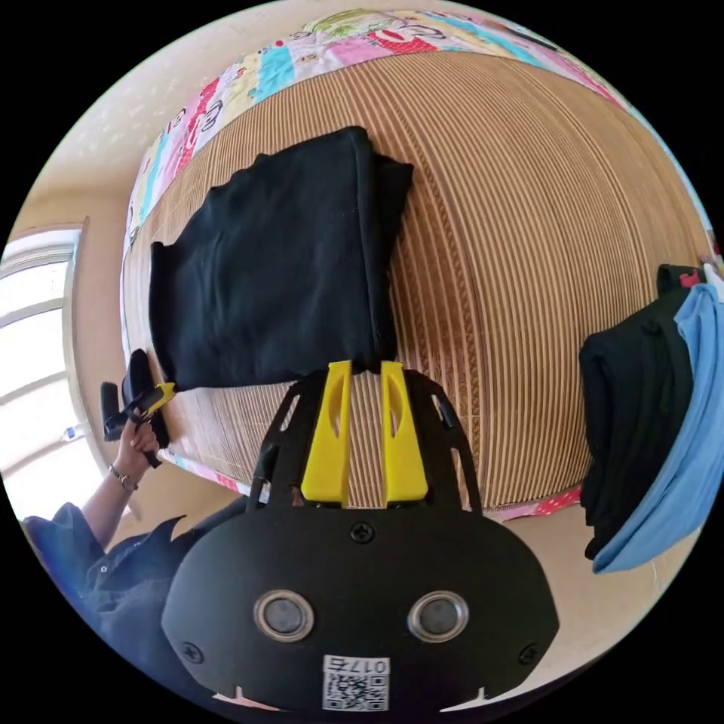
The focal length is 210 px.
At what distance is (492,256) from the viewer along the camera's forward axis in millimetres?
211

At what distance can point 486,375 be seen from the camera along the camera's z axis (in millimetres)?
239

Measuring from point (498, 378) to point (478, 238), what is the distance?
0.590 ft

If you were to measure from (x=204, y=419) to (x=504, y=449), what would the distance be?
67.5cm

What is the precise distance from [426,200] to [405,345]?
20.5 centimetres

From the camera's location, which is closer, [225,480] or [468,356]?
[468,356]

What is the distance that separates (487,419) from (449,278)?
0.623 ft

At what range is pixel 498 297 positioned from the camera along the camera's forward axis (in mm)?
218

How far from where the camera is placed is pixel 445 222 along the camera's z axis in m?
0.221

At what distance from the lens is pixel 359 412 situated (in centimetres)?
30.6

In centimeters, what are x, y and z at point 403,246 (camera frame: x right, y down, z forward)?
(5.8, -16.3, 24.8)

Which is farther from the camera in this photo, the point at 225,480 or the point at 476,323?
the point at 225,480

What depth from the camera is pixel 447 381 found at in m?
0.259

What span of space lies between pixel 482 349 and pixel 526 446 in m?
0.158

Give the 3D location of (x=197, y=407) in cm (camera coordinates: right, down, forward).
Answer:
(-45.0, 10.4, 47.4)

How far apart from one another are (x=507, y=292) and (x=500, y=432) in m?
0.184

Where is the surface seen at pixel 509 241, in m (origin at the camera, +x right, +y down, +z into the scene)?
(0.190, -0.163, 0.197)

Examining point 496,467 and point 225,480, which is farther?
point 225,480

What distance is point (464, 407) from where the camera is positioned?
256mm

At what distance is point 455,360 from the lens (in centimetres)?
25.0

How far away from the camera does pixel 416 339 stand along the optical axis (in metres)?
0.265
